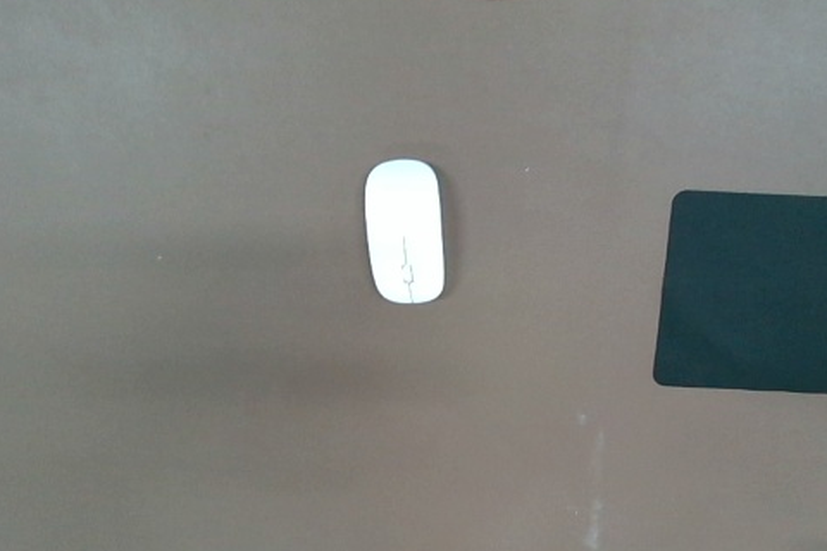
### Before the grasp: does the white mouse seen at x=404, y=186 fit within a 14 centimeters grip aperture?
Yes.

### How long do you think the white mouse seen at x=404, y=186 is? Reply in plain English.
11.2 centimeters.

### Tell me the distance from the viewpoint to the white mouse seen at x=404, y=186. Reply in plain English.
50.8 centimeters.

